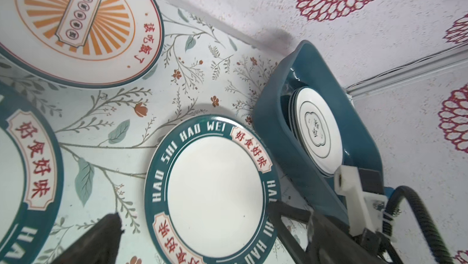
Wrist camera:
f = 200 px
Horizontally in the photo, is the path from the lettered plate located at (4, 171) to the dark teal plastic bin located at (302, 70) to the right or to the left?
Right
In the image, to move the dark teal plastic bin located at (302, 70) to the lettered plate located at (4, 171), is the direction down or up?
Down
To end up at the dark teal plastic bin located at (302, 70), does the lettered plate located at (4, 171) have to move farther from the camera or closer to it?
Farther
